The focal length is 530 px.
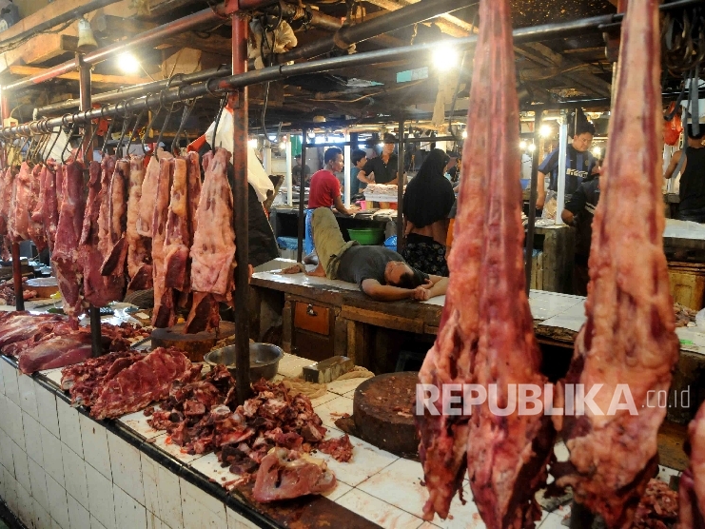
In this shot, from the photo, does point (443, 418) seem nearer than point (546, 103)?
Yes

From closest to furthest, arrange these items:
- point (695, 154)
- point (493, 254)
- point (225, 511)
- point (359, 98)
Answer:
1. point (493, 254)
2. point (225, 511)
3. point (359, 98)
4. point (695, 154)

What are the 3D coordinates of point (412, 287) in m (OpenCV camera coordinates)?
(0.73, 0.28, 6.40)

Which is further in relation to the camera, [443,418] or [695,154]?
[695,154]

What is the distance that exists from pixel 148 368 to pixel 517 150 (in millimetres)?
2953

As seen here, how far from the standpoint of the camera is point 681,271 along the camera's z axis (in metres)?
6.63

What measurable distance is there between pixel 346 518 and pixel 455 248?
1314 millimetres

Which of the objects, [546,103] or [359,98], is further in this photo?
[359,98]

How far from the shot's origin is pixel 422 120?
7.74 meters

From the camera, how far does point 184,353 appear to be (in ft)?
12.9

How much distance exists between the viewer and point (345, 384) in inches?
144

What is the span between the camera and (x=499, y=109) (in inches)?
56.8

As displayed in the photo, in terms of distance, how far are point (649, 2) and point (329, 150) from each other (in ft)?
31.7

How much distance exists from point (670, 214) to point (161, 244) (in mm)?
11441

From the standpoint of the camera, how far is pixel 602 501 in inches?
52.6

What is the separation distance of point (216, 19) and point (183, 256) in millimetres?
1339

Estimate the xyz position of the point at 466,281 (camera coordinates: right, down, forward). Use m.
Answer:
(0.34, 0.05, 1.58)

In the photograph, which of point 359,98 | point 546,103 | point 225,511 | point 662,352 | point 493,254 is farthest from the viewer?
point 359,98

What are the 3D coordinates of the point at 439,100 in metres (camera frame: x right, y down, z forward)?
(0.55, -1.05, 3.38)

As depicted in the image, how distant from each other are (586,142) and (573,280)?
3422 mm

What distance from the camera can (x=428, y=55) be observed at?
6.91ft

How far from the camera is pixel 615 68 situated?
1.52 m

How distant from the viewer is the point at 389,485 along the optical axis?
2.46 metres
